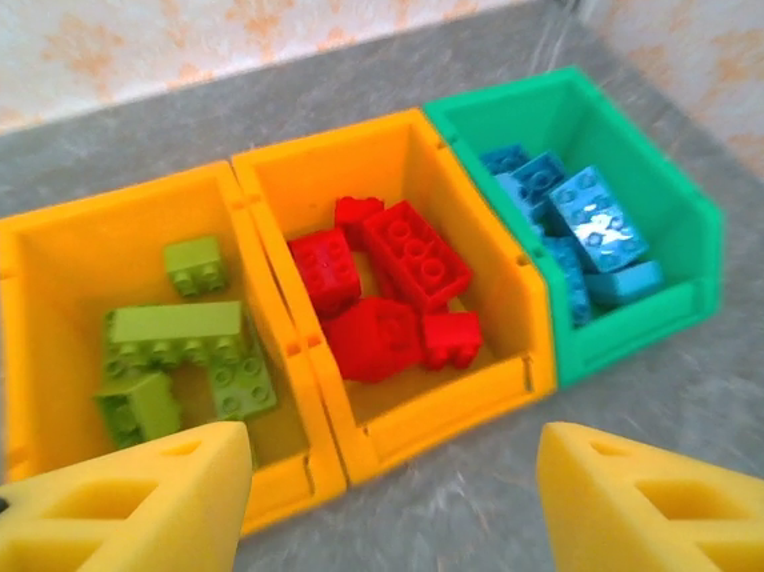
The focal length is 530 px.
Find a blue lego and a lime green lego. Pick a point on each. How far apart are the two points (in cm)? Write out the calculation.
Blue lego: pixel (587, 211), depth ≈ 32.0 cm
Lime green lego: pixel (196, 271), depth ≈ 30.8 cm
Difference in the image plane ≈ 23.7 cm
Depth difference = 32.0 - 30.8 = 1.2 cm
Total distance = sqrt(difference in the image plane^2 + depth difference^2) = sqrt(23.7^2 + 1.2^2) = 23.7 cm
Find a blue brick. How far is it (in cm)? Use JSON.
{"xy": [582, 306], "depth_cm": 31.5}
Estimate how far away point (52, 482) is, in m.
0.068
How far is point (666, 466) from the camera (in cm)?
7.3
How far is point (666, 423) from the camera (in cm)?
30.7
